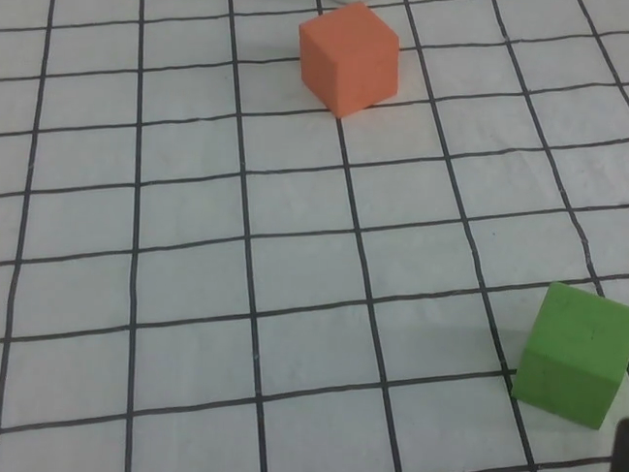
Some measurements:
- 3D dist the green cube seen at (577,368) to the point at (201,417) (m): 0.138
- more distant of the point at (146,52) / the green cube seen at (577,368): point at (146,52)
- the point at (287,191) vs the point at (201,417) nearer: point at (201,417)
